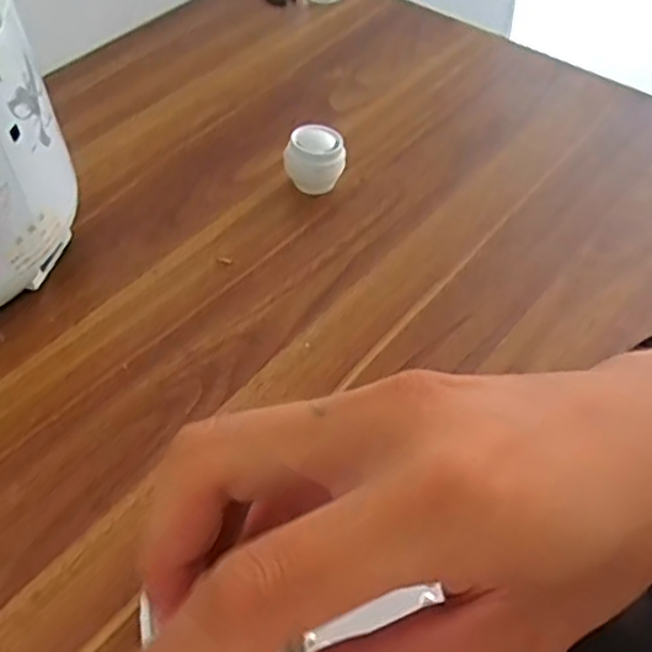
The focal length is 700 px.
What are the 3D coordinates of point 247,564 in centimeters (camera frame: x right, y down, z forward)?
(-1.4, 4.4, 12.8)

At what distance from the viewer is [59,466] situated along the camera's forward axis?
1.294 ft

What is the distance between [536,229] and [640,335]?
0.12m

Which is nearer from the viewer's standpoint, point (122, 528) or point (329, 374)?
point (122, 528)

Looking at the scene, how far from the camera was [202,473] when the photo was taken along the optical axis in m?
0.15

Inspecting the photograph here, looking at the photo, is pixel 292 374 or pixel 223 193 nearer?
pixel 292 374

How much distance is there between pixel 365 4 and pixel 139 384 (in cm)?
51.7

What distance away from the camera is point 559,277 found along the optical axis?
480 millimetres

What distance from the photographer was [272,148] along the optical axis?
57.5 cm

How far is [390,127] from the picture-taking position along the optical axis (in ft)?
1.96

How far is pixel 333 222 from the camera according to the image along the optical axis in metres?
0.52

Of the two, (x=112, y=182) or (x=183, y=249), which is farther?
(x=112, y=182)

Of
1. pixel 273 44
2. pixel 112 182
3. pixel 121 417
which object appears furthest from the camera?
pixel 273 44

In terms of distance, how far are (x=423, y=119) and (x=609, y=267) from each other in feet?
0.69

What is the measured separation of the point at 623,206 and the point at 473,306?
0.17 meters

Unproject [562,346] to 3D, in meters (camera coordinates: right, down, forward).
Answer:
(0.148, 0.013, 0.436)

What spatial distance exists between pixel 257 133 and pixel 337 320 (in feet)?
0.73

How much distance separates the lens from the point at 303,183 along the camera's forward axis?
53.5 centimetres

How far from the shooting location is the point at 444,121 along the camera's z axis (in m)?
0.60

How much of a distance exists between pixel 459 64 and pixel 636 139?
179 mm

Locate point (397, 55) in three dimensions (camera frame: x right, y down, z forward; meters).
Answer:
(0.070, -0.263, 0.680)

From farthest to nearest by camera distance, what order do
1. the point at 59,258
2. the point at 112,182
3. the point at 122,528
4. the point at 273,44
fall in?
the point at 273,44 > the point at 112,182 > the point at 59,258 > the point at 122,528

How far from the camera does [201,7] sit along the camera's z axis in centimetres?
73.9
